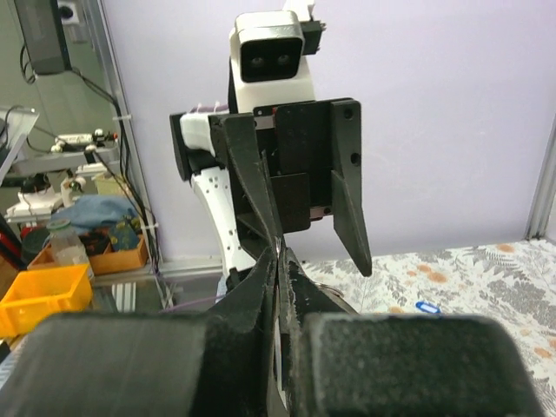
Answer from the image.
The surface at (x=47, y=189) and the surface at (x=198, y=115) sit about 104.6 cm from each other.
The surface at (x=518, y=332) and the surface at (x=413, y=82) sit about 54.3 cm from each other.
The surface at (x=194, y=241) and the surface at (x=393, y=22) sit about 68.1 cm from each other.
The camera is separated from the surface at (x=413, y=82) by 75.6 cm.
